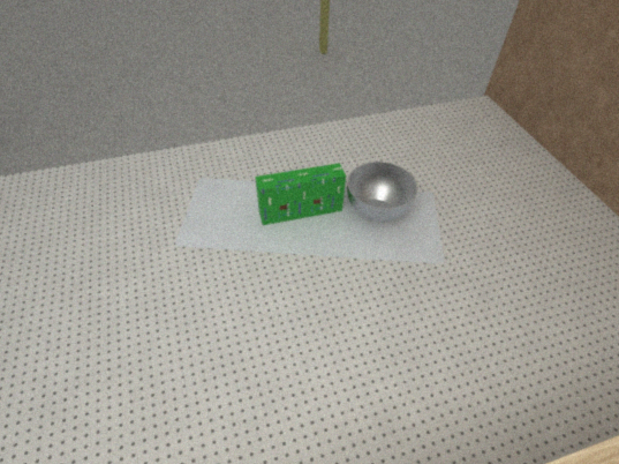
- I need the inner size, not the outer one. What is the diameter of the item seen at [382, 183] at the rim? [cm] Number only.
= 13.6
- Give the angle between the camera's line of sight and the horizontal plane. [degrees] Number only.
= 48
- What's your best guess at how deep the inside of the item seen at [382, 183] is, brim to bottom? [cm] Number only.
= 7.1
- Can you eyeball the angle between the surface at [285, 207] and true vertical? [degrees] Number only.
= 0
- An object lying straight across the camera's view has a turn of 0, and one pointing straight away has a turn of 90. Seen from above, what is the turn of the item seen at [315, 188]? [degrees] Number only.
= 15
